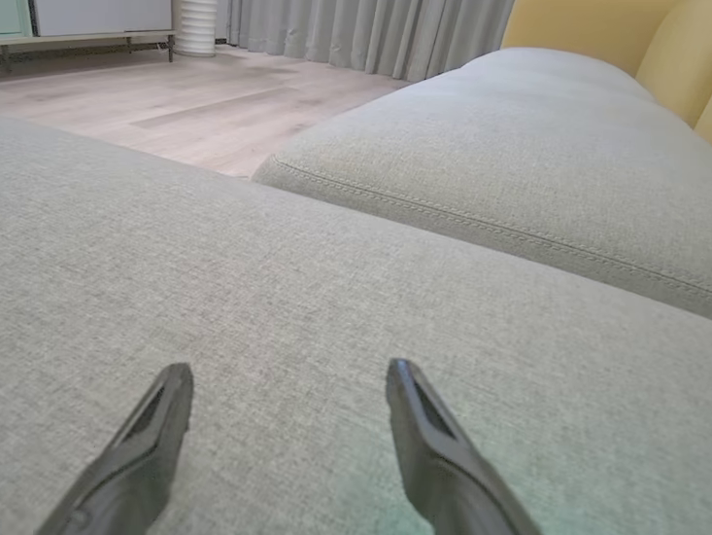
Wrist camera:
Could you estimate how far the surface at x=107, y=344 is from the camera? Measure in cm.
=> 12.6 cm
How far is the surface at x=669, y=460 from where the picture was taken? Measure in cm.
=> 13.8 cm
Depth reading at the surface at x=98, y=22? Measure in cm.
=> 225.3 cm
